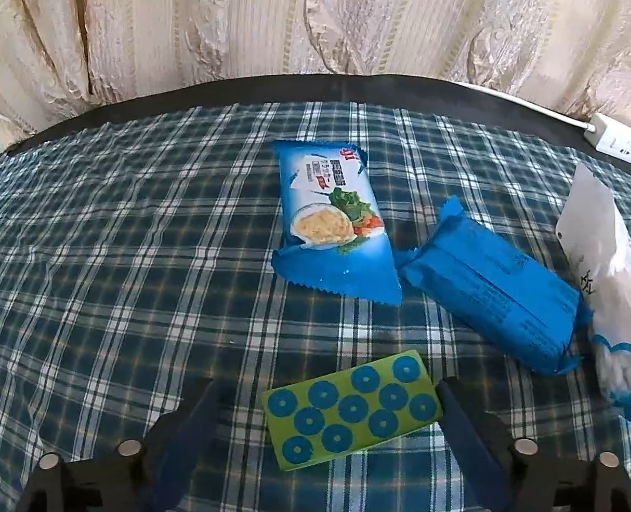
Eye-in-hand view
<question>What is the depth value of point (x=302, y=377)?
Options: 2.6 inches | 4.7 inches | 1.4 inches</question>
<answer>4.7 inches</answer>
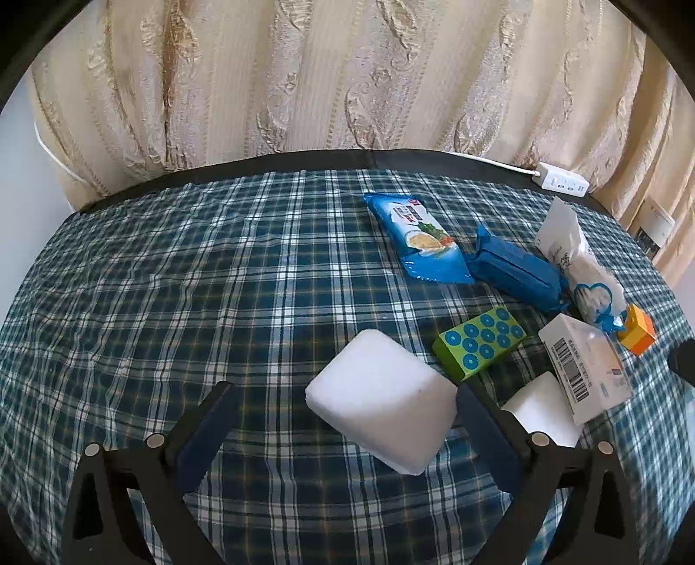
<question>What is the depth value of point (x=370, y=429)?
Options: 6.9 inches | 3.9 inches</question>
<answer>3.9 inches</answer>
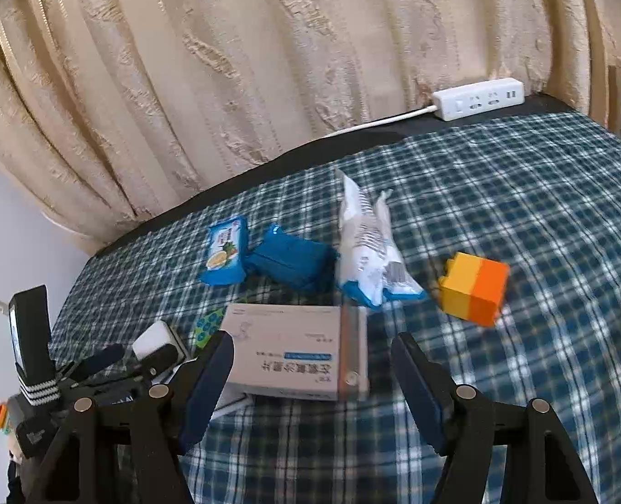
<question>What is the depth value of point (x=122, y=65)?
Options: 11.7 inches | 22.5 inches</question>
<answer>11.7 inches</answer>
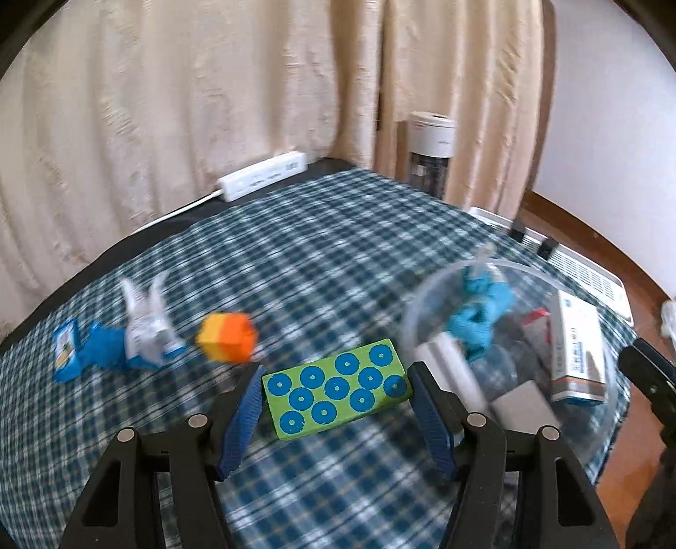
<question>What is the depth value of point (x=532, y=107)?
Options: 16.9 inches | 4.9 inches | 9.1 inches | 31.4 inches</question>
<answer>31.4 inches</answer>
